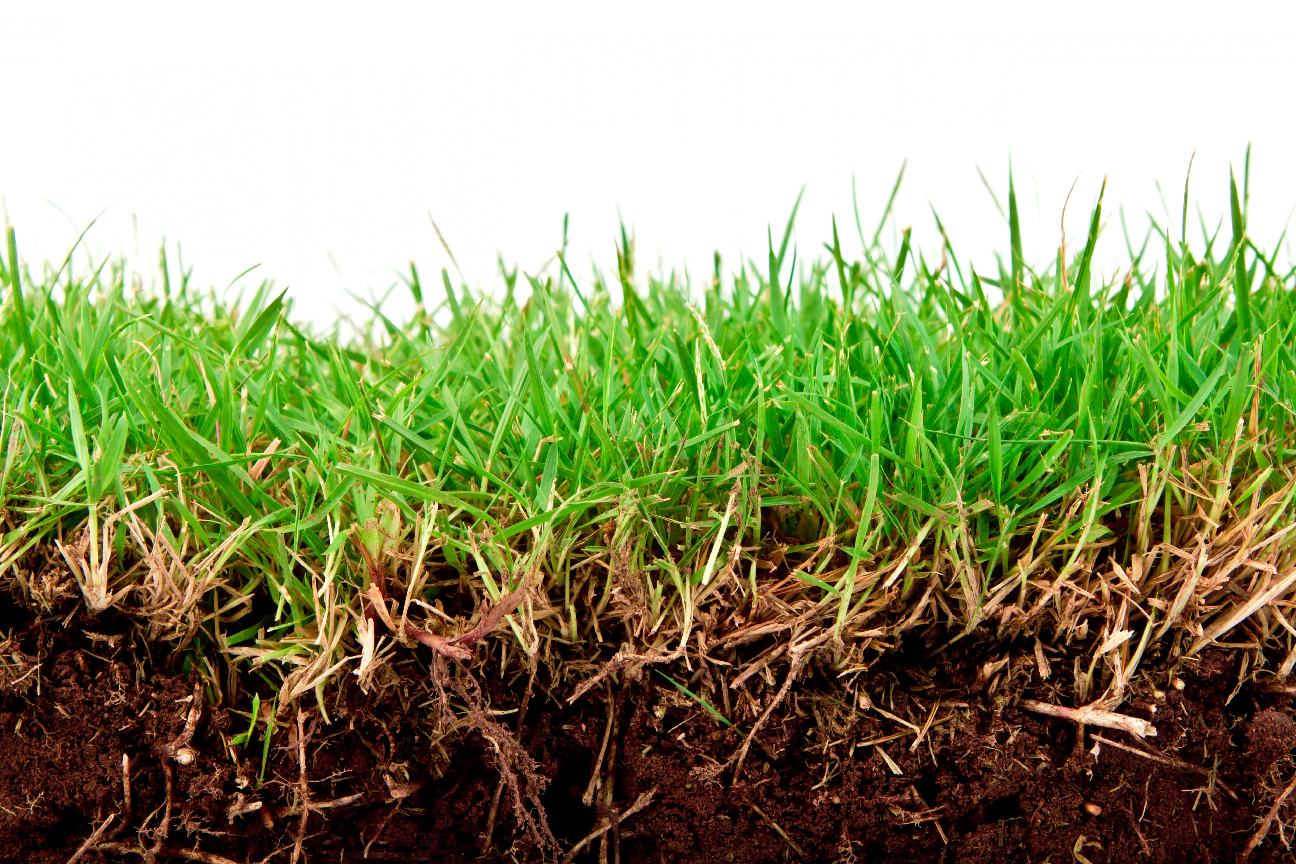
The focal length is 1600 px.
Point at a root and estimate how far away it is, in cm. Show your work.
Position in the image: (509, 762)
Opposite edges: (459, 665), (555, 849)
Apparent span = √((555 − 459)² + (849 − 665)²) = 208 px
Real span ≈ 3.2 cm
Distance from the camera = focal length × real span ÷ apparent span = 1600 × 3.2 ÷ 208 = 24.6 cm
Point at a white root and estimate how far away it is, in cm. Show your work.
Position in the image: (1093, 716)
Opposite edges: (1018, 702), (1155, 729)
Apparent span = √((1155 − 1018)² + (729 − 702)²) = 140 px
Real span ≈ 2.2 cm
Distance from the camera = focal length × real span ÷ apparent span = 1600 × 2.2 ÷ 140 = 25.1 cm
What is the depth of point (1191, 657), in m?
0.26
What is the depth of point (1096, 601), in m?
0.26
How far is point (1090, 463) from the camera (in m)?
0.26
